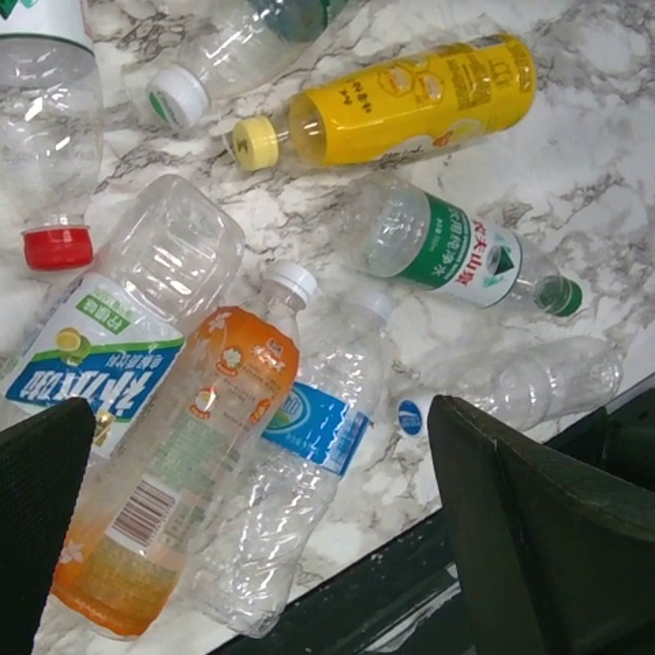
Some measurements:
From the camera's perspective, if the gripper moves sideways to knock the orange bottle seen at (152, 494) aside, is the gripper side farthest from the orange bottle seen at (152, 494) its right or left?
Right

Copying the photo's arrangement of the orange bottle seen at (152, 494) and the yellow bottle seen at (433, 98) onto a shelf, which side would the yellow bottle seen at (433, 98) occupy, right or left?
Right

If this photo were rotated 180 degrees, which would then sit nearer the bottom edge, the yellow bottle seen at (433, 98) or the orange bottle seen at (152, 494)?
The yellow bottle

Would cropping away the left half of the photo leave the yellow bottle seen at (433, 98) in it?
Yes

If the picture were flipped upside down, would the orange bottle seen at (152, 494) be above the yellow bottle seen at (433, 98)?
Yes

